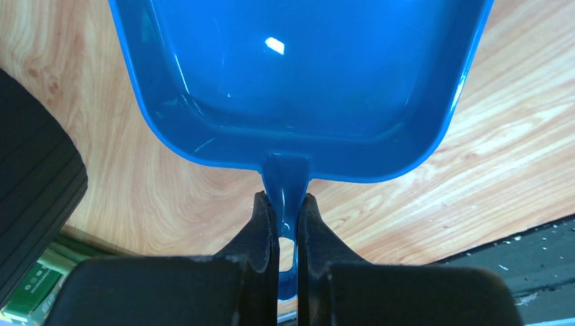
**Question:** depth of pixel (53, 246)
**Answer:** 0.278 m

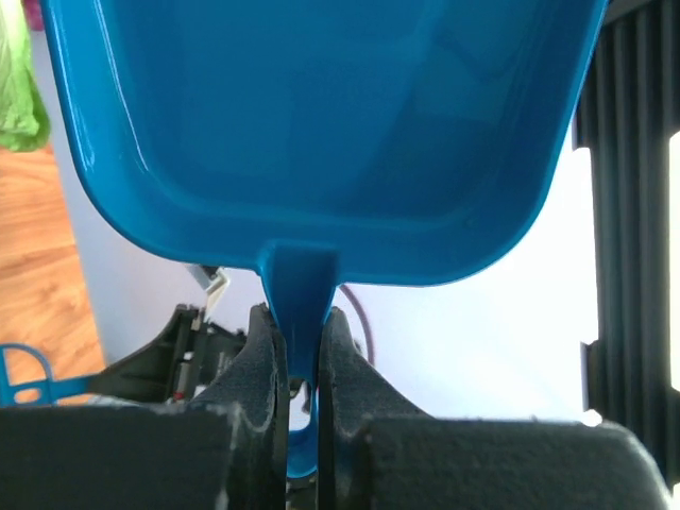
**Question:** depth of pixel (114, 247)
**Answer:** 0.853 m

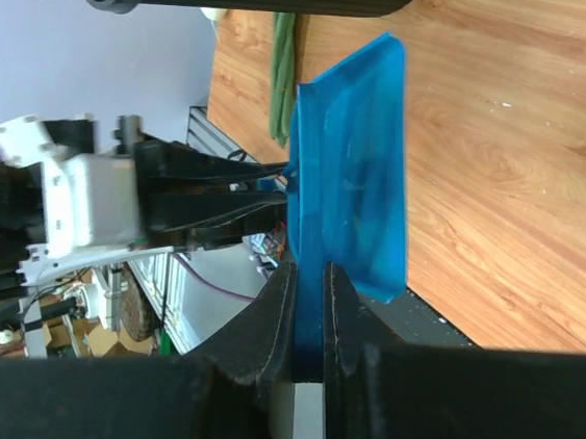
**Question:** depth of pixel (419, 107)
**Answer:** 0.436 m

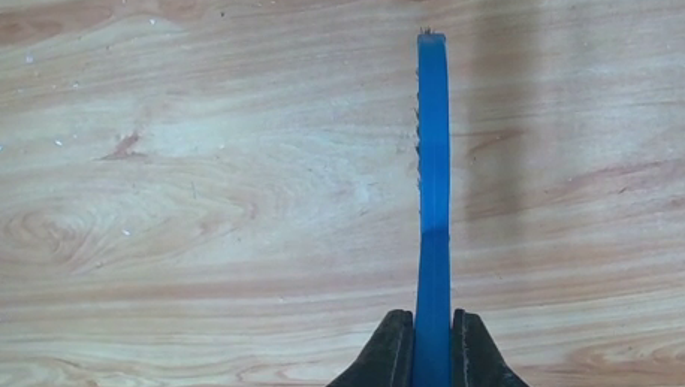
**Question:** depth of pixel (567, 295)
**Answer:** 0.285 m

